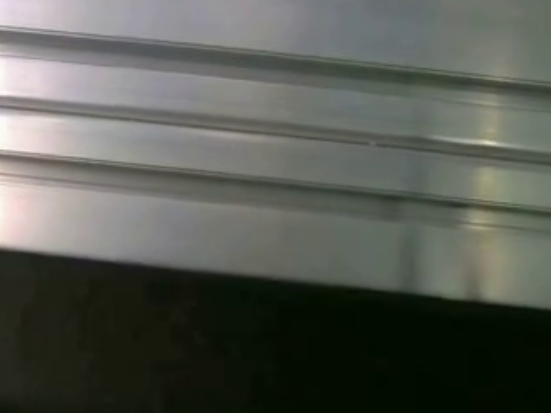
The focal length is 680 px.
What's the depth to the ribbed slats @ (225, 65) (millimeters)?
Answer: 220
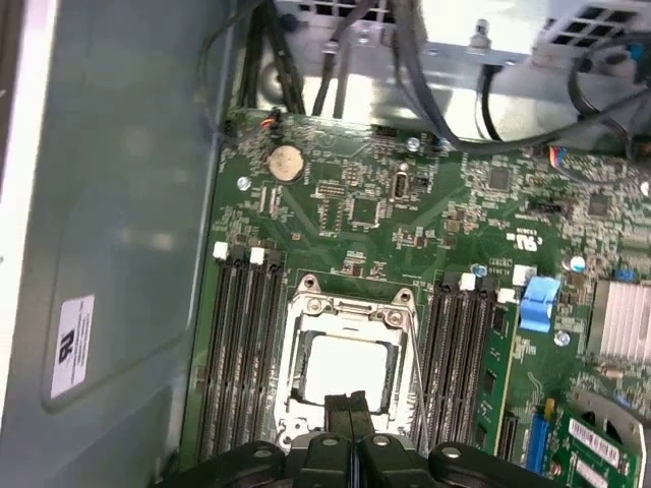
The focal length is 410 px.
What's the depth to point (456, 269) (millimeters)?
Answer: 232
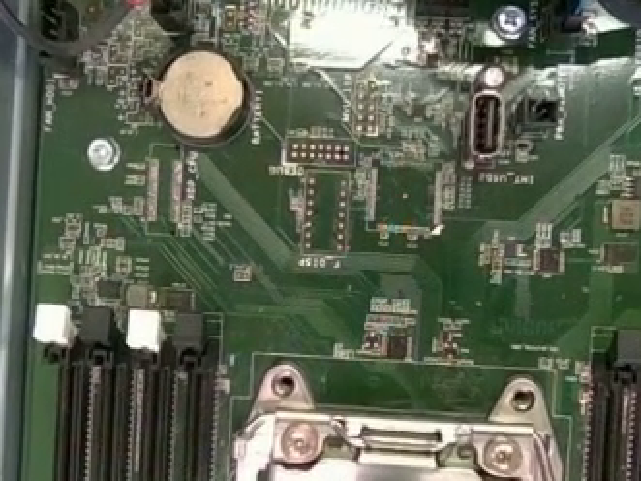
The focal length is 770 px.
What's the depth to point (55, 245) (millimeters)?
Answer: 186
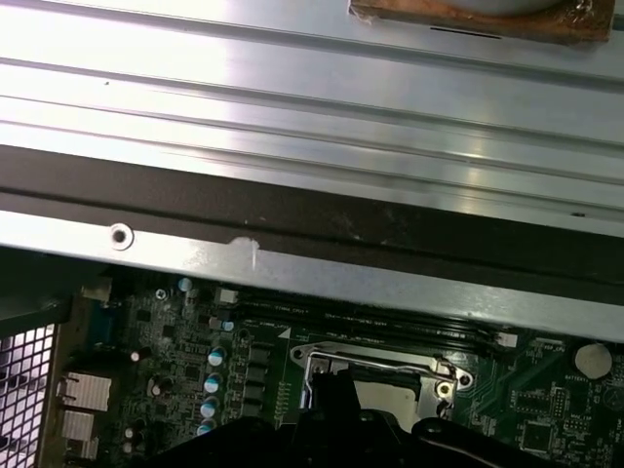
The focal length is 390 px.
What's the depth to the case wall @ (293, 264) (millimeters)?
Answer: 69
